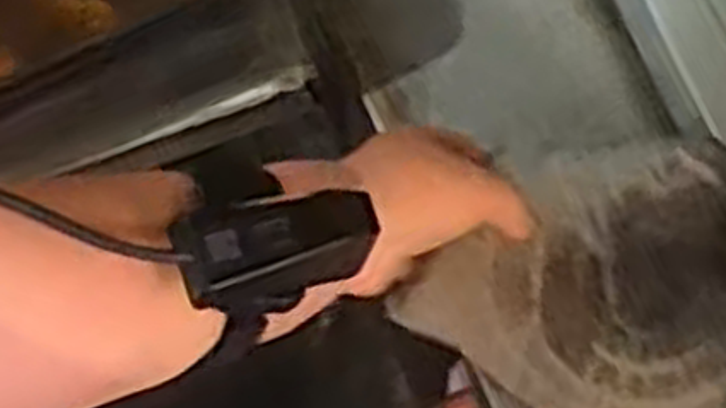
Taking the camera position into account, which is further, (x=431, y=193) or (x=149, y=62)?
(x=149, y=62)

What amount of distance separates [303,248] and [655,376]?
22.9cm

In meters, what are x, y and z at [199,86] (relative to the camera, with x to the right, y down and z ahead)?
(-0.090, -0.065, 0.719)

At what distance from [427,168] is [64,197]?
0.623 feet

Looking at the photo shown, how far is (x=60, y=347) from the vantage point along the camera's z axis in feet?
1.46

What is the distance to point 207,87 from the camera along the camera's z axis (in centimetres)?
71.8

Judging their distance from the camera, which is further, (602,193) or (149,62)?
(149,62)

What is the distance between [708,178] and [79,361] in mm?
316

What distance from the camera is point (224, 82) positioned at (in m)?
0.72

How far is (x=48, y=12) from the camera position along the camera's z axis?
72.5cm

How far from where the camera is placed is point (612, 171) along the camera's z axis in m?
0.63

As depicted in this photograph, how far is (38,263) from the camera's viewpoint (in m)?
0.43

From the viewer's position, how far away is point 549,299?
0.62m

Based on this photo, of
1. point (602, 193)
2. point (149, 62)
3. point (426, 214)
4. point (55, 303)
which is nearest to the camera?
point (55, 303)

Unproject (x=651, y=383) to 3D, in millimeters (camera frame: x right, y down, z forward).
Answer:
(134, 83, 611)

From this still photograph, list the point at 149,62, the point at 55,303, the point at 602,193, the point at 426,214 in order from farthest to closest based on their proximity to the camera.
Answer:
the point at 149,62, the point at 602,193, the point at 426,214, the point at 55,303

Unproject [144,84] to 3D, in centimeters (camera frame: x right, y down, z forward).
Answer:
(-12.0, -6.6, 72.0)

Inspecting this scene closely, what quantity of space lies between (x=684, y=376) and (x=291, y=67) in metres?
0.27

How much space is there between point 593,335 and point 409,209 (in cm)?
11.6

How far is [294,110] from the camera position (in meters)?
0.72

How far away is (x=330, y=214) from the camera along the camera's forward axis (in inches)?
18.32

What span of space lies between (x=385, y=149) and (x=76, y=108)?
212mm

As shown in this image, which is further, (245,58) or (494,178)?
(245,58)
